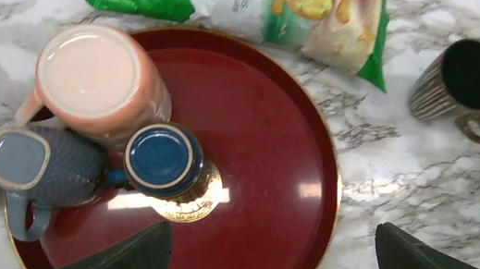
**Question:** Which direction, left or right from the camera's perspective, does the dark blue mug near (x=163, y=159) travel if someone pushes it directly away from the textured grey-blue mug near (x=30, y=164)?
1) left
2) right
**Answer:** 2

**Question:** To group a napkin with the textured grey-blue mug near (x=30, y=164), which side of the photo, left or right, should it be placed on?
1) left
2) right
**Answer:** 1

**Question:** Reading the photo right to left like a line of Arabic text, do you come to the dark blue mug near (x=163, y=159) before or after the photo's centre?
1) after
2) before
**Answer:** 1

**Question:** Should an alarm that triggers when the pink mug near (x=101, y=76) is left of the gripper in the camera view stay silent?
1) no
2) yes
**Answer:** 1

